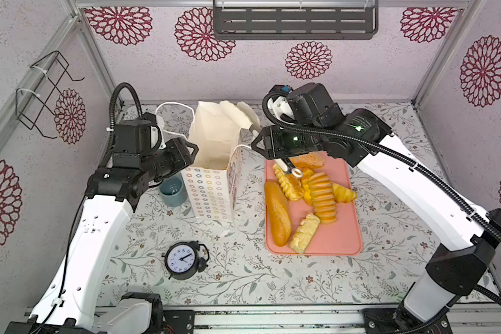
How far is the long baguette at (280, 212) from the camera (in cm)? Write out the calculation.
Physical size ~ 19.3 cm
Opposite edges: (273, 179), (286, 245)
Size in pixels = sqrt((286 - 273)**2 + (245 - 179)**2) = 67 px
Focal length ~ 320 px
Distance from the camera = focal length * physical size / size in pixels = 320 * 19.3 / 67 = 92.2 cm
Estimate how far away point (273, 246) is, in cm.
87.3
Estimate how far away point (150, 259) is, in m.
0.860
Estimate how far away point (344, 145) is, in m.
0.477
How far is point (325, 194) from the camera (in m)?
0.909
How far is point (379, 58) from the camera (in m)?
1.151
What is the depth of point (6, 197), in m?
0.722
